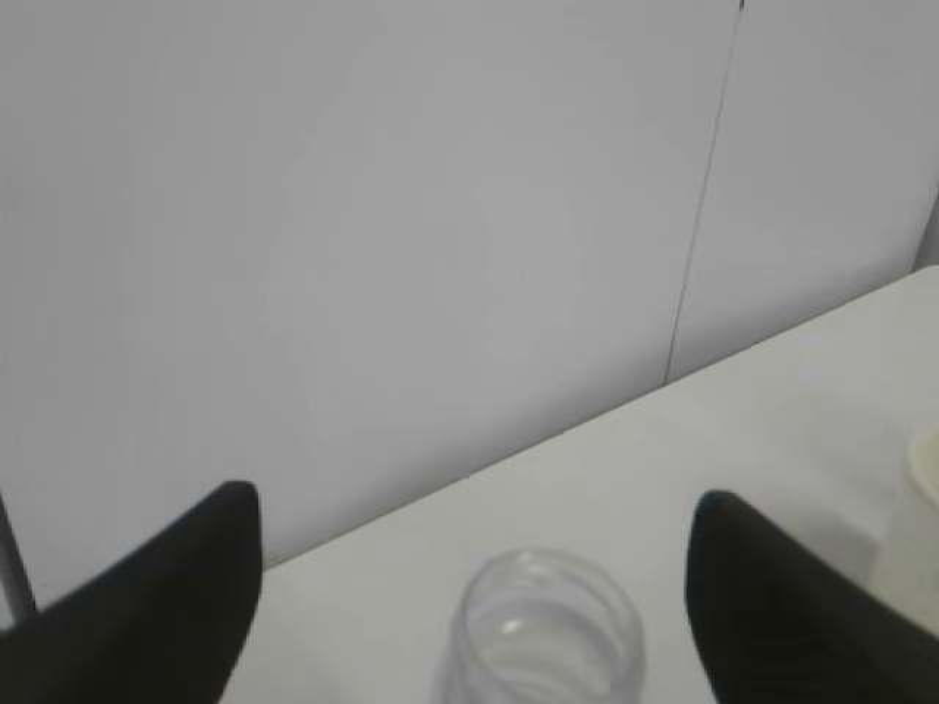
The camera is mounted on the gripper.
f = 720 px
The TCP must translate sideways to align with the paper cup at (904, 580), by nineteen centimetres to the right.
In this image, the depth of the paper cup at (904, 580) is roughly thirty-two centimetres.
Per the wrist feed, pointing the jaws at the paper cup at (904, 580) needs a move down.
